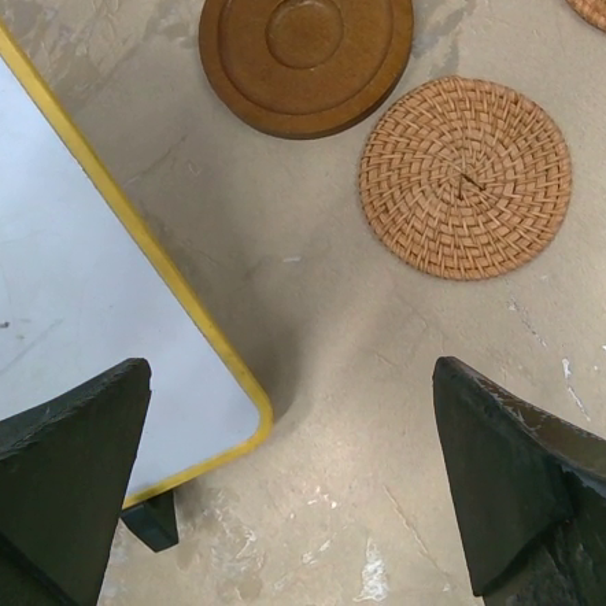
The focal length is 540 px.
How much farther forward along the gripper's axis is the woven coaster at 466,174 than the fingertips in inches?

5.0

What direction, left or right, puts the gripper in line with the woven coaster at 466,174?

right

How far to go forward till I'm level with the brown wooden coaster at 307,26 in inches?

7.8

